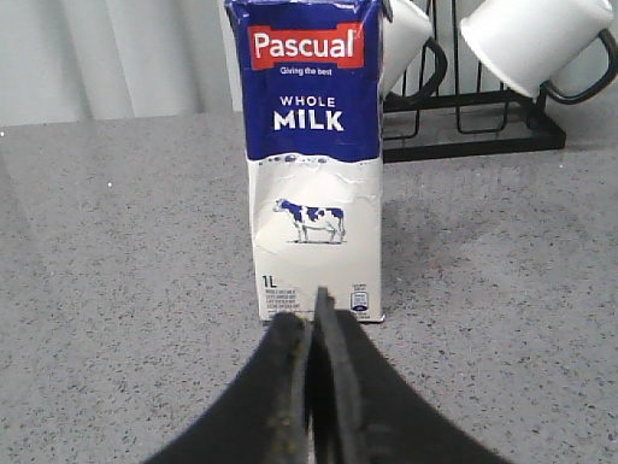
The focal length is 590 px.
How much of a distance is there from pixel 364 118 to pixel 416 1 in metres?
0.335

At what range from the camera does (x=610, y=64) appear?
1.562ft

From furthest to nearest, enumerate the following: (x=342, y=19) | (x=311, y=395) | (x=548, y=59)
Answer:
(x=548, y=59) > (x=342, y=19) > (x=311, y=395)

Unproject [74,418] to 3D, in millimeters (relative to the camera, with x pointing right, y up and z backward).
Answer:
(-125, -99, -321)

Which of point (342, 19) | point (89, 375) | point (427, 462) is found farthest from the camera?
point (89, 375)

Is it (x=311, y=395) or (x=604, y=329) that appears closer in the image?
(x=311, y=395)

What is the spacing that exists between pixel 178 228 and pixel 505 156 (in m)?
0.303

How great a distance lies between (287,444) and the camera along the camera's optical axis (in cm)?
6.8

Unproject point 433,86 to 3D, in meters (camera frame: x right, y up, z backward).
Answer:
(0.110, 0.130, -0.526)

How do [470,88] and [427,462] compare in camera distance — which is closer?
[427,462]

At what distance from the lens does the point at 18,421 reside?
0.322m

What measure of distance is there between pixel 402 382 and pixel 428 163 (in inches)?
19.02

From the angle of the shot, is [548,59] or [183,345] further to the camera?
[548,59]

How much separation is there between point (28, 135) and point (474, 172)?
494 mm

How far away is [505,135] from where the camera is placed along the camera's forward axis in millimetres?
570

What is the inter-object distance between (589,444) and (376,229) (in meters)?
0.145

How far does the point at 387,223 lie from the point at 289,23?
221mm

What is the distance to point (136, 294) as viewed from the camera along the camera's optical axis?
0.409 metres

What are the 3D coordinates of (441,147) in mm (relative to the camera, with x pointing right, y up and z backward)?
(123, 79, -551)

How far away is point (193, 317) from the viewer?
38.5 centimetres

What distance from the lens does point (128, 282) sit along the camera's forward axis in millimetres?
423

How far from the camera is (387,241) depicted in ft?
1.454

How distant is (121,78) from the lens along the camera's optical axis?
0.692m
